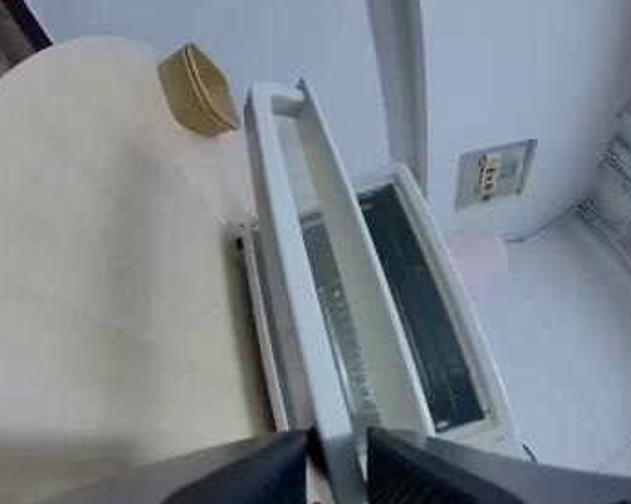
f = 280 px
Prompt: Need the closer of pixel (248,345) and pixel (547,367) to the camera.
Response: pixel (248,345)

Prompt: If you stretched a string from pixel (547,367) straight to pixel (476,143), how long would it be?
Response: 4.6 ft

Prompt: Report the depth value at pixel (540,220).
Response: 5.9 ft

Prompt: Please determine whether pixel (463,266) is closer to the camera than pixel (558,101). (yes/no)
Response: yes

Prompt: quick q: pixel (545,382) under 3 ft from the cam? (yes/no)
Response: no

Prompt: Find the distance between pixel (476,143) and the camera.
Response: 4.2 ft

